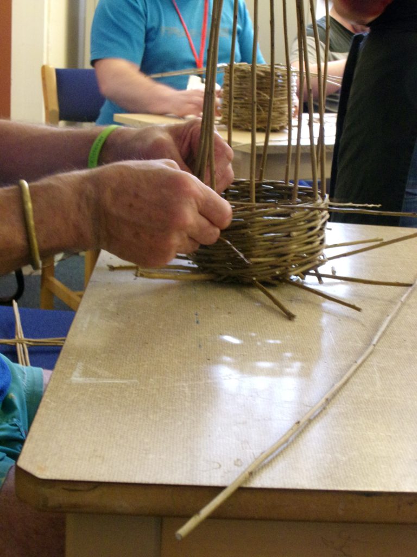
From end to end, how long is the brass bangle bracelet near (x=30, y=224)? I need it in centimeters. 7.7
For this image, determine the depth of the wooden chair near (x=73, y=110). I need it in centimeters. 239.7
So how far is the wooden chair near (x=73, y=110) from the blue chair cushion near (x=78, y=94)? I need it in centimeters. 3.9
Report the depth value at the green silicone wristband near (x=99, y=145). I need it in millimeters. 1096
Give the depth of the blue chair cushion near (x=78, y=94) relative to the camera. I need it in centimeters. 239.6
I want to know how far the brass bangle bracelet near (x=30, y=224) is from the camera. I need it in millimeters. 830
